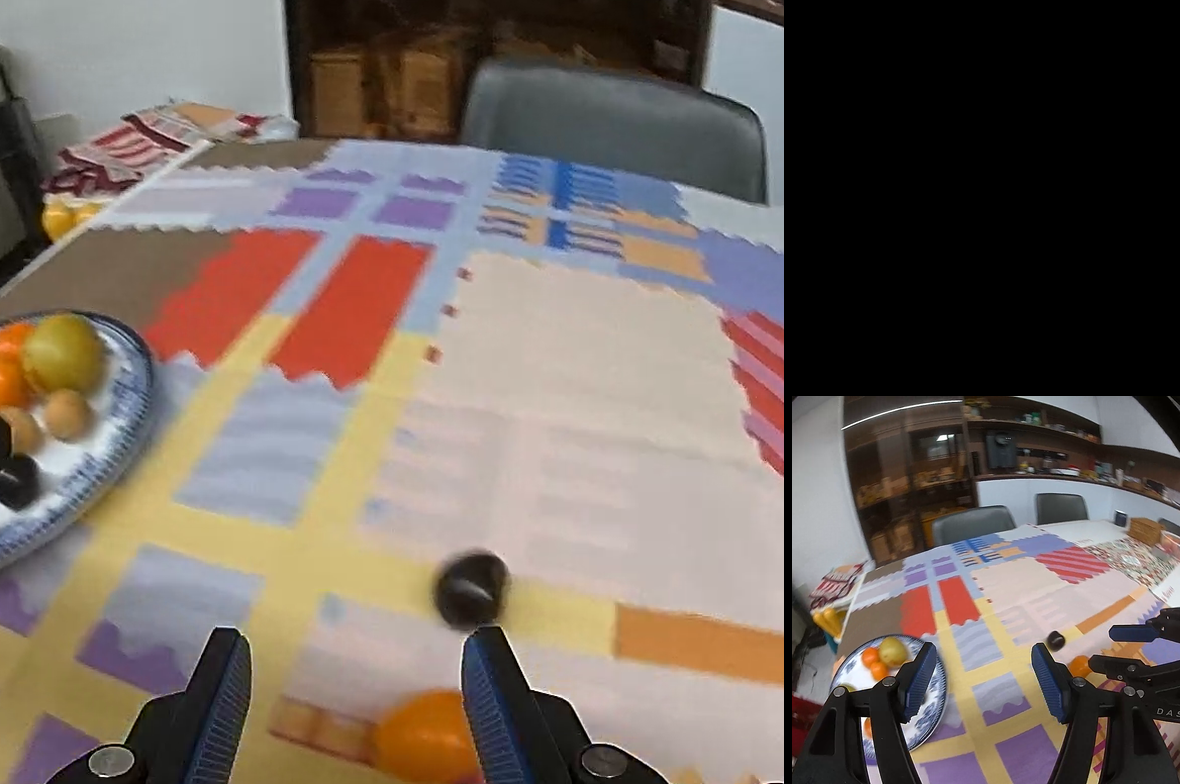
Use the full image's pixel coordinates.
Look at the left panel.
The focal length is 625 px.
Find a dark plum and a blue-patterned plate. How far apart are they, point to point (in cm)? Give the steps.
Dark plum: at (474, 587), depth ≈ 21.4 cm
Blue-patterned plate: at (130, 413), depth ≈ 30.2 cm
Gap in the image plane ≈ 17.2 cm
Depth gap = 30.2 − 21.4 = 8.8 cm
Distance = √(gap in the image plane² + depth gap²) = √(17.2² + 8.8²) = 19.3 cm
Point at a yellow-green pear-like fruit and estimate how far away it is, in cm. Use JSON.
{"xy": [62, 353], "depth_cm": 29.8}
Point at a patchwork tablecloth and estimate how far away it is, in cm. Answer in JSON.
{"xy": [550, 408], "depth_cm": 31.1}
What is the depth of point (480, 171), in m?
0.56
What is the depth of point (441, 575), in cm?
22.4
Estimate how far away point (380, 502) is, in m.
0.27
